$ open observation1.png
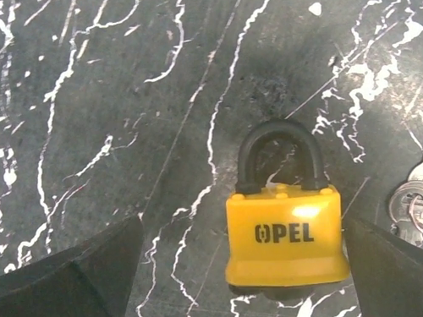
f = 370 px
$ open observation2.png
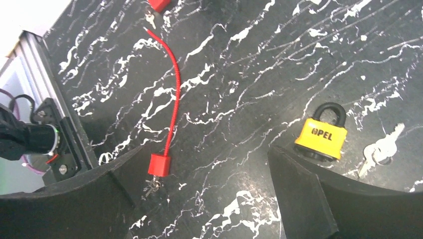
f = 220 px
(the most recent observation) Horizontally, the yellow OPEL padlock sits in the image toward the right.
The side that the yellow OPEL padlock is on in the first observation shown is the right.
